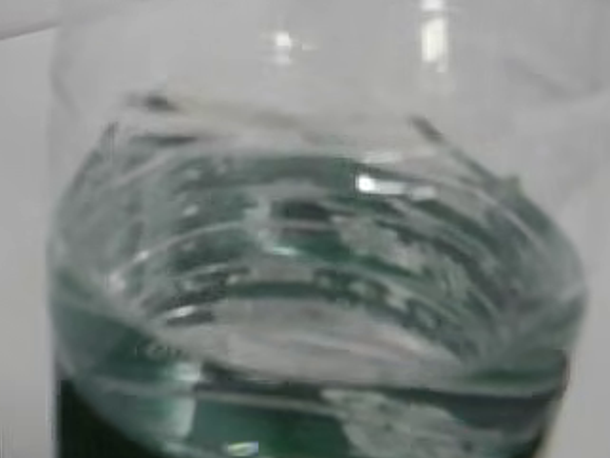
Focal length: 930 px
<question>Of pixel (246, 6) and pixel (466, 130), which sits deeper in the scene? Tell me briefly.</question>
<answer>I think pixel (246, 6).</answer>
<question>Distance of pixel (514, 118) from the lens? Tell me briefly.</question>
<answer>It's about 15.5 inches away.</answer>
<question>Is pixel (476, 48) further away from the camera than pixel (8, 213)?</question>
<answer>yes</answer>
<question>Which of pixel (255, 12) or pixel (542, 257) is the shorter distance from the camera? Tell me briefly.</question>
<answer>Closer: pixel (542, 257)</answer>
